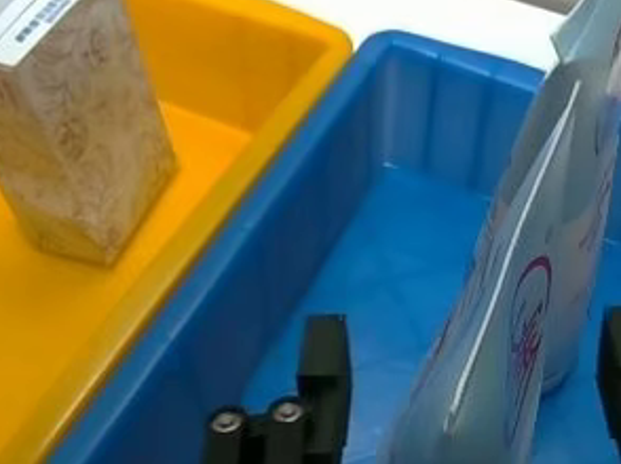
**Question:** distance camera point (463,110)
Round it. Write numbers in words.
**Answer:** Thirteen inches

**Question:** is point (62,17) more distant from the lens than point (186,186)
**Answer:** Nope

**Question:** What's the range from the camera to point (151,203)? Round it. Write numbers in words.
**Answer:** Fourteen inches

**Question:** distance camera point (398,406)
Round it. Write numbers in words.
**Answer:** Twelve inches

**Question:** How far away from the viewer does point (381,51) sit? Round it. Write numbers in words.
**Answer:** Thirteen inches

